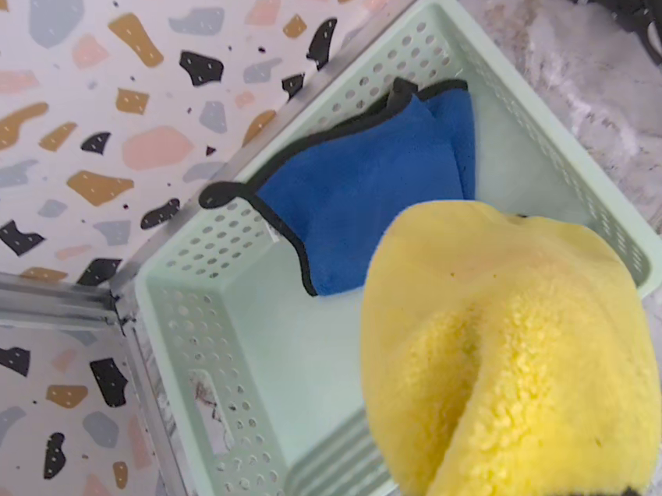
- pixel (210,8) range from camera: 0.45 m
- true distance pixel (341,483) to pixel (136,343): 0.29 m
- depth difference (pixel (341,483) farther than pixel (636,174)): 0.09 m
